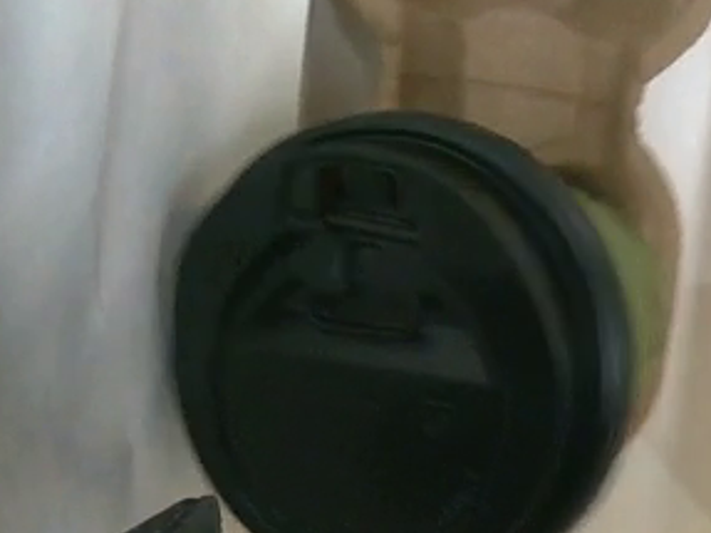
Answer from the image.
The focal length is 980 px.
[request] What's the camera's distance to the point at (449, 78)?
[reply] Roughly 245 mm
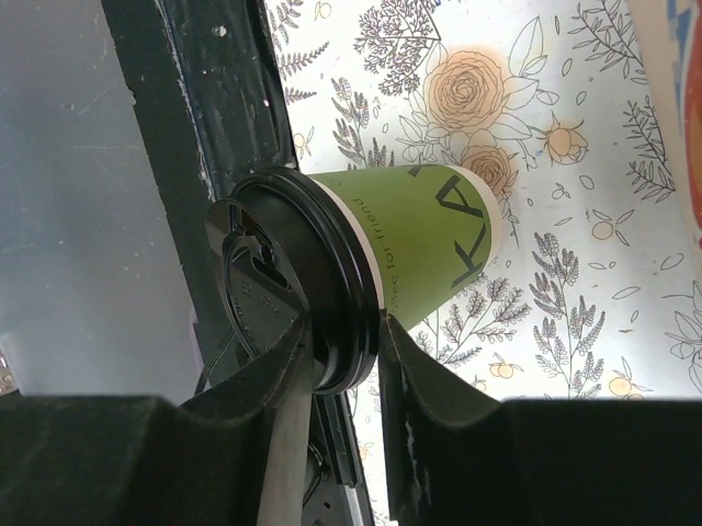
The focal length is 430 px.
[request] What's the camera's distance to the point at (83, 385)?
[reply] Roughly 496 mm
